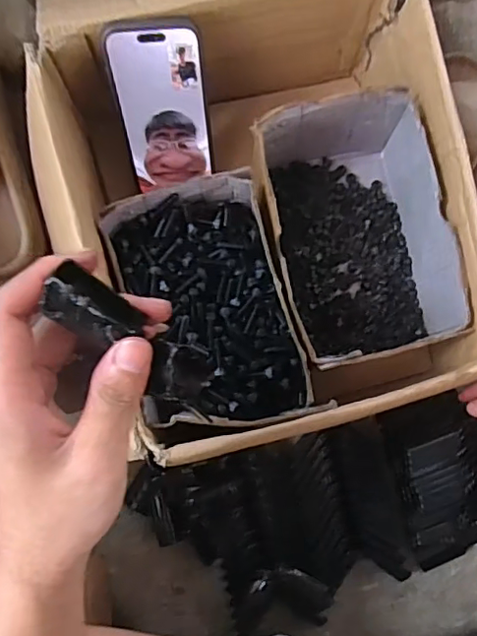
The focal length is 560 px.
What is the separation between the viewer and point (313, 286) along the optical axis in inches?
21.21

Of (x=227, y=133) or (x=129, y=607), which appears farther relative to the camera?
(x=227, y=133)

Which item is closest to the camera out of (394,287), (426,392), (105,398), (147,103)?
(105,398)

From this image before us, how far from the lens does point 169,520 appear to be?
1.648ft

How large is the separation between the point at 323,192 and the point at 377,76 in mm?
117

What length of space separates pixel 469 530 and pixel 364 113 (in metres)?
0.411

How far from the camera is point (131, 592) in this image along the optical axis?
19.63 inches

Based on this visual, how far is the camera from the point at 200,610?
0.496 metres

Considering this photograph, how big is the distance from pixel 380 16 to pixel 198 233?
24.1 centimetres

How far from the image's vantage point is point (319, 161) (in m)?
0.562

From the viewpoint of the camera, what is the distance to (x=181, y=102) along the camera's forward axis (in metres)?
0.480

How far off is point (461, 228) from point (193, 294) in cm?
22.6

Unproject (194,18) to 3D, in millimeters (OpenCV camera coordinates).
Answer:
(-29, -218, 460)

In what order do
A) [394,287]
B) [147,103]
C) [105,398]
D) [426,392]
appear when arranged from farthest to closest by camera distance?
[394,287]
[147,103]
[426,392]
[105,398]

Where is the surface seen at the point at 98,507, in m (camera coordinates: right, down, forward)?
(-0.063, 0.087, 0.253)

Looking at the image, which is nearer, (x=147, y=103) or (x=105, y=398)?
(x=105, y=398)

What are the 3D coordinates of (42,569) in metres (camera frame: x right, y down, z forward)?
(-0.091, 0.118, 0.258)

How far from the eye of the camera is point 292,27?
49.9cm

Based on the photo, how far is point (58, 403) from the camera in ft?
1.013

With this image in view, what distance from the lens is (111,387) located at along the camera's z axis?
0.258 meters

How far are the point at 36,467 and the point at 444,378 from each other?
0.300 meters

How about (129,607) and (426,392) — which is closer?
(426,392)

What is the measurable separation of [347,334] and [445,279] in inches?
3.94
